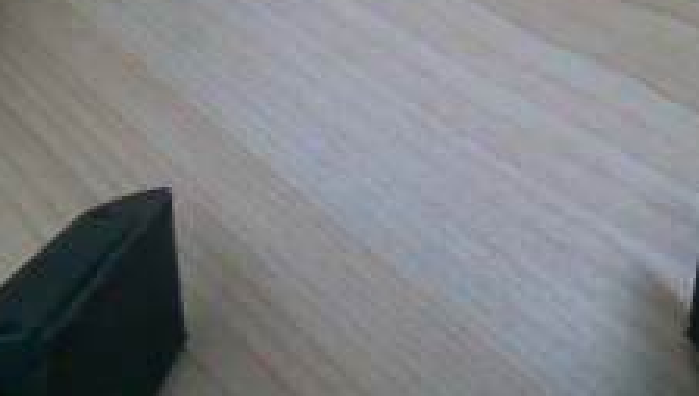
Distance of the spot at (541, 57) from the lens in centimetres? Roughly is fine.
roughly 13 cm

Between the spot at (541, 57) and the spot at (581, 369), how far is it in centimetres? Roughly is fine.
roughly 6 cm

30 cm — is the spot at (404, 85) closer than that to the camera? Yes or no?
yes

